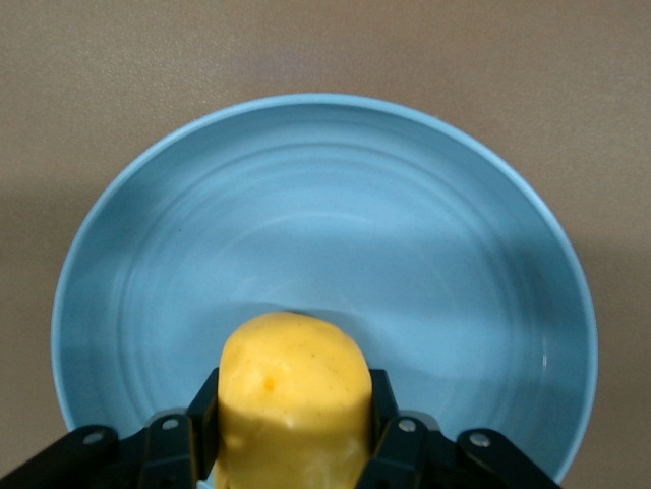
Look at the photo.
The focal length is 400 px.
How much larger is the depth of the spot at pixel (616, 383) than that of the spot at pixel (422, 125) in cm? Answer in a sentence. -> How much farther the spot at pixel (616, 383) is than the spot at pixel (422, 125) from the camera: 3.7 centimeters.
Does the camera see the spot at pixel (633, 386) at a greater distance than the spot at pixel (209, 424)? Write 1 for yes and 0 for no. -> 1
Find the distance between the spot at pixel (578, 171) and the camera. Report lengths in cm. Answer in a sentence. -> The camera is separated from the spot at pixel (578, 171) by 14.8 centimeters.
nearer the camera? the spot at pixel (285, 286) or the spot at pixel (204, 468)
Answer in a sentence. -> The nearer to the camera, of the spot at pixel (285, 286) and the spot at pixel (204, 468), is the spot at pixel (204, 468).
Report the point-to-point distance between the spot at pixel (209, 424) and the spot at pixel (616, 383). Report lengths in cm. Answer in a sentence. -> The real-world distance between the spot at pixel (209, 424) and the spot at pixel (616, 383) is approximately 16.3 centimeters.
